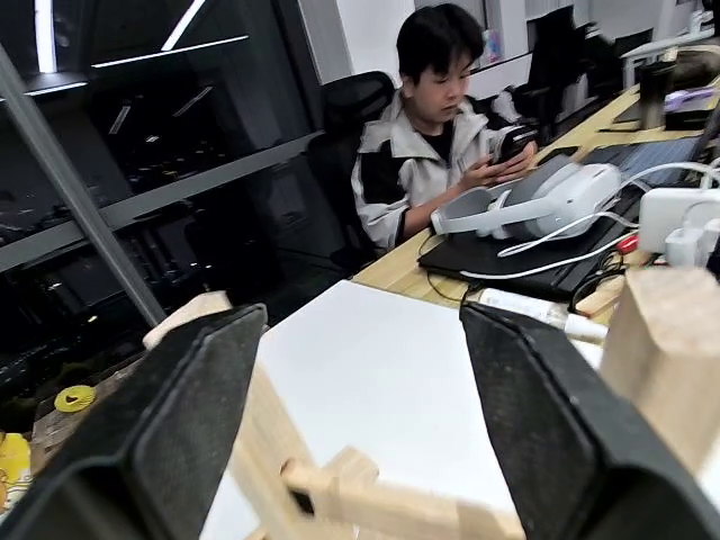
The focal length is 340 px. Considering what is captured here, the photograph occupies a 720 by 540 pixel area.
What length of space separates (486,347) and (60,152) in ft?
4.58

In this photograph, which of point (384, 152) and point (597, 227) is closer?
point (597, 227)

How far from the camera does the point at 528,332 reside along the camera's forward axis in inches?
2.77

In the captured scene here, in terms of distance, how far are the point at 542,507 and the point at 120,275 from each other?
1428 mm

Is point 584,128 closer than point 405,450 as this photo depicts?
No

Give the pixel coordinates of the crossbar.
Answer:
(383, 507)

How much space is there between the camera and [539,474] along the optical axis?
0.208 feet

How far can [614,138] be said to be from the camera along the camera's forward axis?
38.90 inches

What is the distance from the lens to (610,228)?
515 mm

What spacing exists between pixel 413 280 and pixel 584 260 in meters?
0.26

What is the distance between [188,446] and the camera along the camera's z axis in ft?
0.20

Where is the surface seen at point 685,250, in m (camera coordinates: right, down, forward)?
(0.362, -0.045, 0.377)

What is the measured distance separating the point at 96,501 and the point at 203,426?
0.063ft

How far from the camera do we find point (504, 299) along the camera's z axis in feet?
1.42

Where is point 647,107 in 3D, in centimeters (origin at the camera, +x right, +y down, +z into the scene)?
(82.7, -52.6, 97.1)

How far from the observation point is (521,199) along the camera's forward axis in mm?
527

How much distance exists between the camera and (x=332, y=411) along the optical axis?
39.2cm

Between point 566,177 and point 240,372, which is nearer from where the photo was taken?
point 240,372
